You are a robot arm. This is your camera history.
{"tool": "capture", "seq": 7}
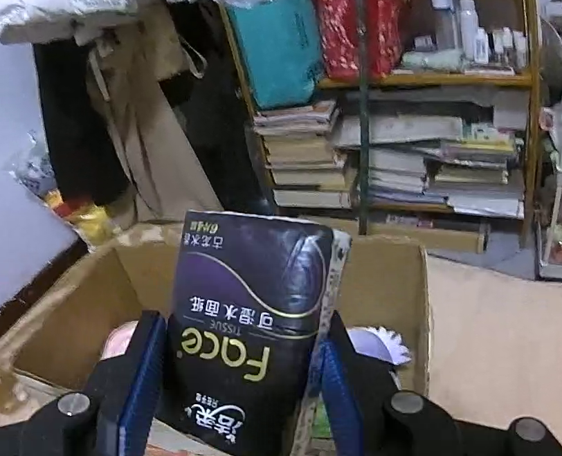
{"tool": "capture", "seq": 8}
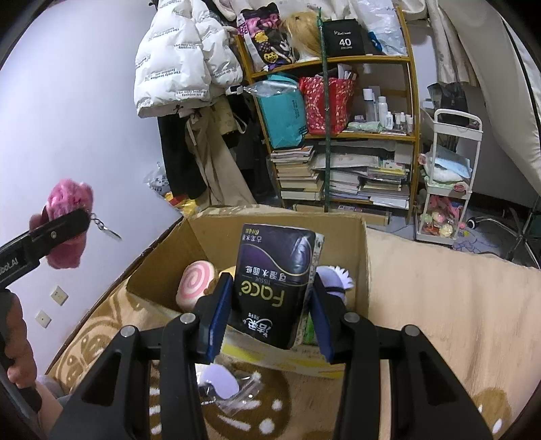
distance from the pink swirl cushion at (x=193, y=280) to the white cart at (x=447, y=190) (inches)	31.8
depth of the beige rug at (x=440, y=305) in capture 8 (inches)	7.6
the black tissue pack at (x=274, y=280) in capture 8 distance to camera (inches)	4.0
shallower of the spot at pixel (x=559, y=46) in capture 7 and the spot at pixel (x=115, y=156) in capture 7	spot at pixel (x=559, y=46) in capture 7
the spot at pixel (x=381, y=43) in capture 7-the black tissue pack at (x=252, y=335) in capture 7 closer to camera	black tissue pack at (x=252, y=335) in capture 7
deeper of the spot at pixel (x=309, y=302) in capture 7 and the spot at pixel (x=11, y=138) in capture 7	spot at pixel (x=11, y=138) in capture 7
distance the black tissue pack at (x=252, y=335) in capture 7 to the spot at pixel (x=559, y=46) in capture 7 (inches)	30.7
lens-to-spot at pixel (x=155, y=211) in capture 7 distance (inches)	45.9
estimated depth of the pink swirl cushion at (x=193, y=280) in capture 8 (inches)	10.0
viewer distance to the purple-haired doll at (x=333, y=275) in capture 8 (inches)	8.9
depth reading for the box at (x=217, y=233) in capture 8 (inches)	11.4
